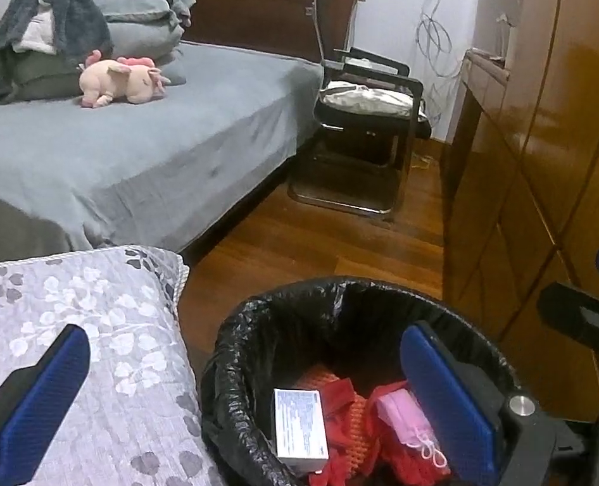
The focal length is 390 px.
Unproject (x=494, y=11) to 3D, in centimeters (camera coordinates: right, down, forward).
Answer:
(116.2, -125.9, 170.7)

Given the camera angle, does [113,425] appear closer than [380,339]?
Yes

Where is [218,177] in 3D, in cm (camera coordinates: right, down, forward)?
(-24.7, -20.0, 115.8)

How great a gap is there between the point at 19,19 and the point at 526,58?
165.5 cm

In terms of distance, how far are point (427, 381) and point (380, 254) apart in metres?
1.399

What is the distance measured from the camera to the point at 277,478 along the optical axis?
0.257 m

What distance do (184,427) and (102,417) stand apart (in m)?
0.077

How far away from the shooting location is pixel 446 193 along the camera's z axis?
188.3 cm

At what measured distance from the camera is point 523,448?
0.208ft

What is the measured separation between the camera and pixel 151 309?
1.368 ft

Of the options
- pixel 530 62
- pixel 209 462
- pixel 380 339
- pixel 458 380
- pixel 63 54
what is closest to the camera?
pixel 458 380

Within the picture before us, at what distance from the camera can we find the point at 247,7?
2.155m

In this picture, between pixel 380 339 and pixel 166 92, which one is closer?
pixel 380 339

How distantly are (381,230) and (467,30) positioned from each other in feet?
4.627

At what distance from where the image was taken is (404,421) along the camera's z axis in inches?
15.64

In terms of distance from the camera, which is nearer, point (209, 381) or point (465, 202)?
point (209, 381)

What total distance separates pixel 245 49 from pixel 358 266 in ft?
5.033

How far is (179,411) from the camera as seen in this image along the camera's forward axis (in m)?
0.322

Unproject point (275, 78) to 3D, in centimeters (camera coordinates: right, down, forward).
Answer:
(-9.5, -73.0, 162.2)

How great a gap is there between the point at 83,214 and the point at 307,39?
197.7 centimetres

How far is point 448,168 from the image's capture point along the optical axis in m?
2.025

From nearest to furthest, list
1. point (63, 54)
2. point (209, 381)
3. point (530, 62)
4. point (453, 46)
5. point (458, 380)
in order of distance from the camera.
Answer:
point (458, 380) < point (209, 381) < point (530, 62) < point (63, 54) < point (453, 46)

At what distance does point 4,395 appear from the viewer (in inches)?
2.74
